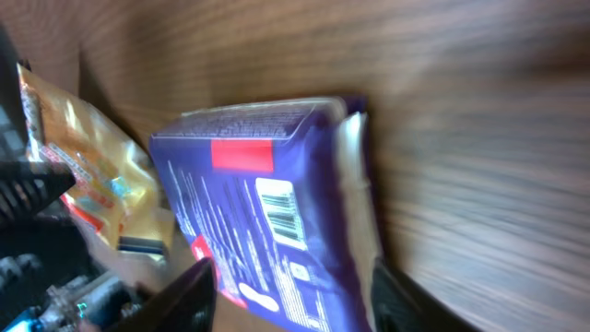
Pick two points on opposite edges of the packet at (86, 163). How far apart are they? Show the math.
Real span ≈ 17.0 cm
Endpoints: (23, 106), (170, 238)
Span in the image = √((170 − 23)² + (238 − 106)²) = 198 px
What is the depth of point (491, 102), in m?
0.11
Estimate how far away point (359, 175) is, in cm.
12.1
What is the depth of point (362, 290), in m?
0.13
